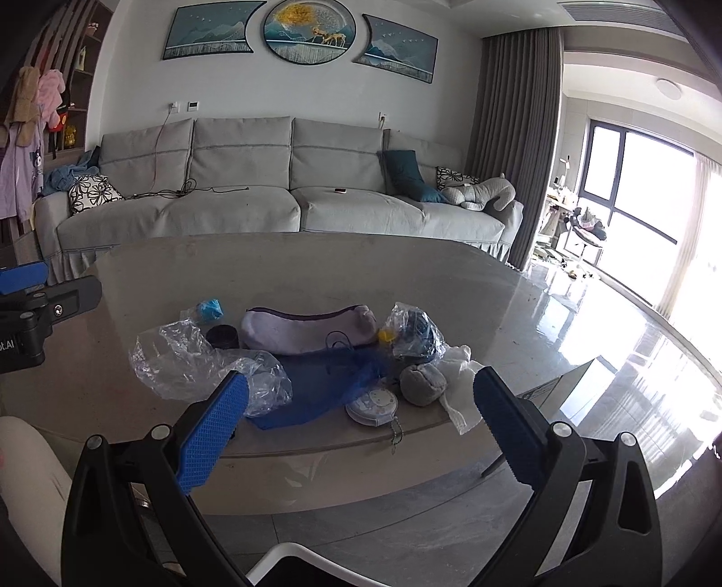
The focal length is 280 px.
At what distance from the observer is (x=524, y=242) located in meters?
2.009

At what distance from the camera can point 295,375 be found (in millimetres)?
309

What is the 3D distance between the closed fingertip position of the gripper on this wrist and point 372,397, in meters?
0.176

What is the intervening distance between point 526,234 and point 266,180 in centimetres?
205.8

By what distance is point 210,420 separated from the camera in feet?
0.252

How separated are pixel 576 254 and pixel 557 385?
3524 mm

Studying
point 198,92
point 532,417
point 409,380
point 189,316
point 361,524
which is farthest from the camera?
point 198,92

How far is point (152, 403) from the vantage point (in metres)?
0.231

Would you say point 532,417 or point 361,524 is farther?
point 361,524

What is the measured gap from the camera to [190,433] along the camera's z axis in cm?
6.5

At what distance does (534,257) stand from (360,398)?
316.4 cm

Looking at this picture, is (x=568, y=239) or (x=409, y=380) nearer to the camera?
(x=409, y=380)

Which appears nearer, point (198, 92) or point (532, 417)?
point (532, 417)

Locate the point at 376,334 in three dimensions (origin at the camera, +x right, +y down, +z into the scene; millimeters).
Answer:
(22, 51, 369)

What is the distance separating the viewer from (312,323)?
41.0cm

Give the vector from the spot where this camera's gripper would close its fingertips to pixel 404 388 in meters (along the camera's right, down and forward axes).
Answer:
(0.048, 0.067, 0.170)

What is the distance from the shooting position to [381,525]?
46.0 cm

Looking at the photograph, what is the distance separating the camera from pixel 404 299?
20.65 inches

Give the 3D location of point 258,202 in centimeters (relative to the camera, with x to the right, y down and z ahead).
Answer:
(-50.8, -47.4, 126.1)

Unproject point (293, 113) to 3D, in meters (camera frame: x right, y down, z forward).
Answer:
(-0.517, -1.418, 1.751)

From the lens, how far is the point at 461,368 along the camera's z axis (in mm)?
327

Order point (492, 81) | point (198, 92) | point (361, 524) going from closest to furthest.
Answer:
1. point (361, 524)
2. point (198, 92)
3. point (492, 81)

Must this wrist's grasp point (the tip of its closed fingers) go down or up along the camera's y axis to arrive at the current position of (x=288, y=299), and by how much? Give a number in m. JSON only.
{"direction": "up", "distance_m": 0.033}

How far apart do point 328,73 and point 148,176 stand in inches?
61.21

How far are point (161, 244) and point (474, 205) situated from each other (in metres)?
1.915

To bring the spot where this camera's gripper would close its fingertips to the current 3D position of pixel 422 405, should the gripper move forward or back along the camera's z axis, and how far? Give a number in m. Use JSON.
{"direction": "forward", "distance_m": 0.160}

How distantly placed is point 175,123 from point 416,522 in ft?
7.929
